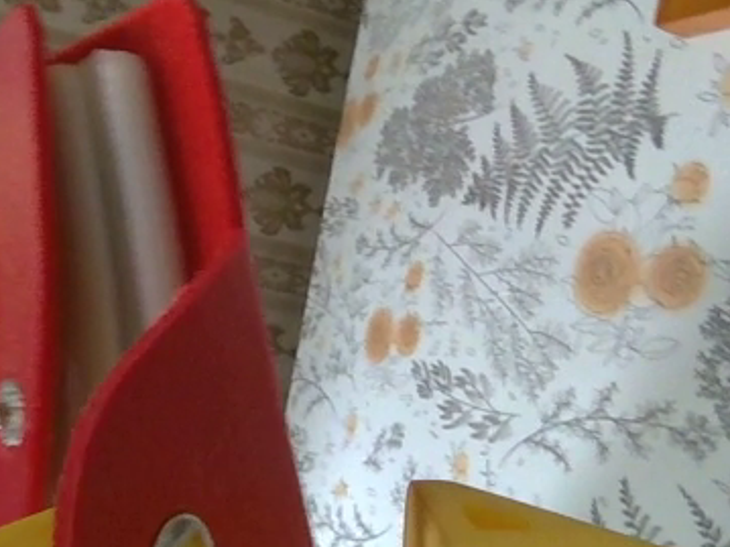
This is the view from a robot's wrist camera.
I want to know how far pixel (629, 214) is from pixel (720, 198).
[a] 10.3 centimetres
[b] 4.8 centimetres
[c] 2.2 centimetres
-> [b] 4.8 centimetres
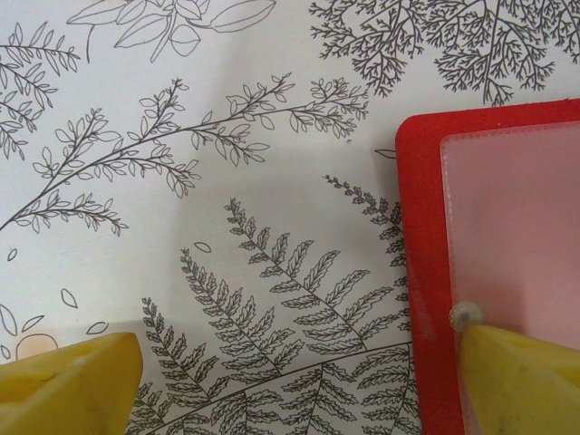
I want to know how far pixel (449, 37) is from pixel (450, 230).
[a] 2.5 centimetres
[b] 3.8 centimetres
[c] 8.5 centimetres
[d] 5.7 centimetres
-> [d] 5.7 centimetres
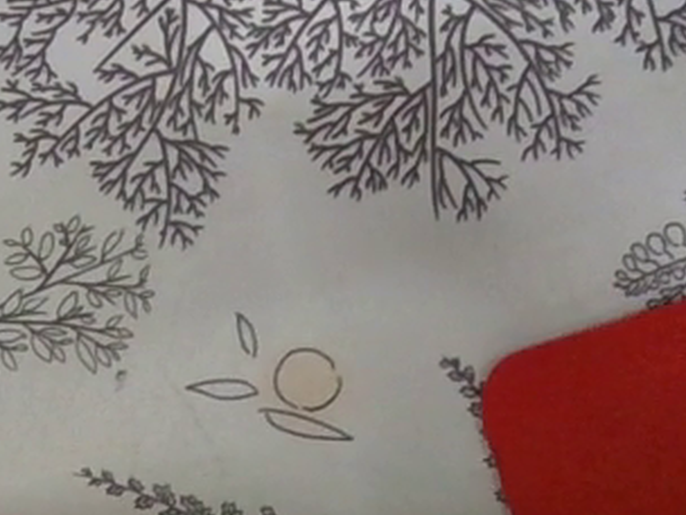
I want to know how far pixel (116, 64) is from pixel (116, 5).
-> 0.7 centimetres
